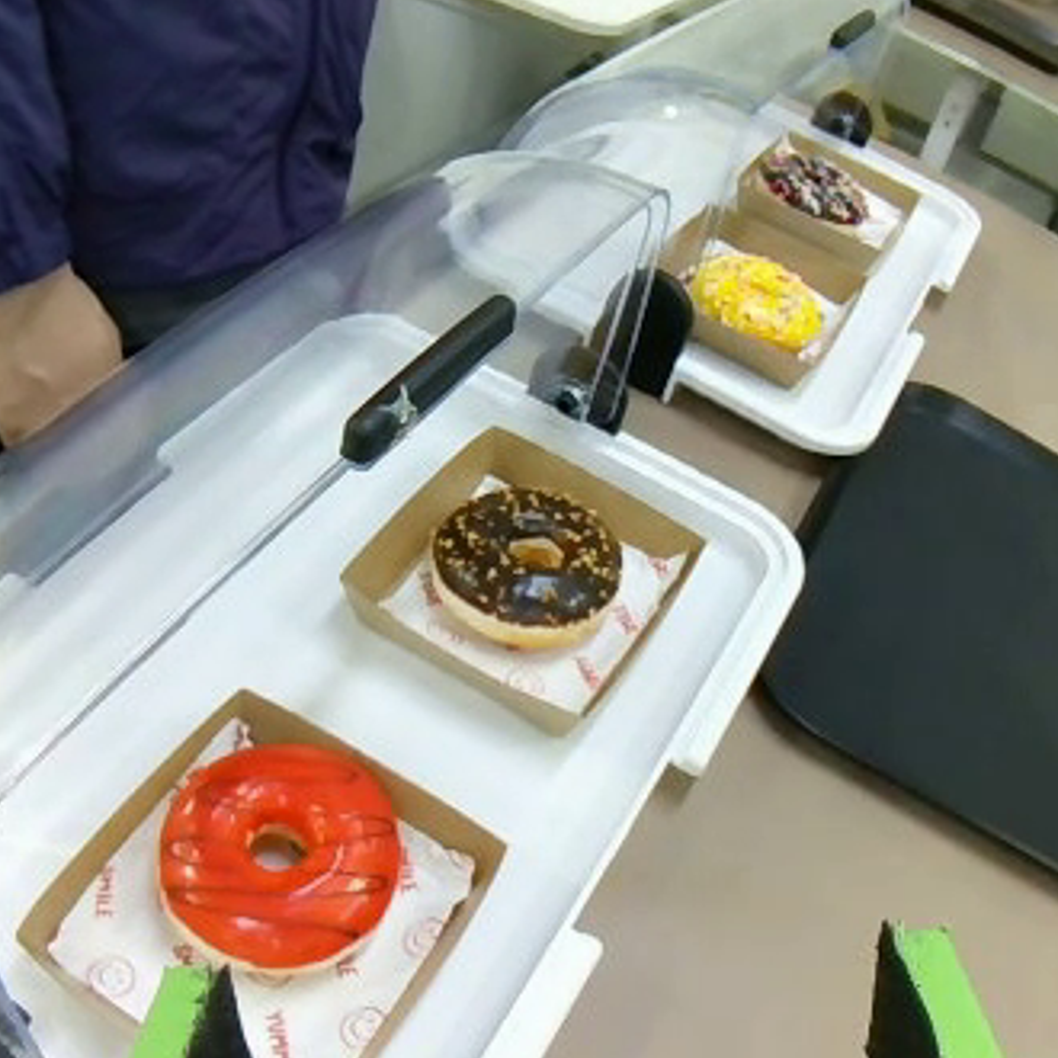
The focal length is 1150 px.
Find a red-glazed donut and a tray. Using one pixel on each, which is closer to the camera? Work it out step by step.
Red-glazed donut: at (306, 915), depth: about 41.1 cm
Tray: at (995, 617), depth: about 64.7 cm
Depths: 41.1 < 64.7
Closer: red-glazed donut
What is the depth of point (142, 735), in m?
0.479
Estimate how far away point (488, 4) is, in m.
1.048
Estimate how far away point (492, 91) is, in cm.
117.8
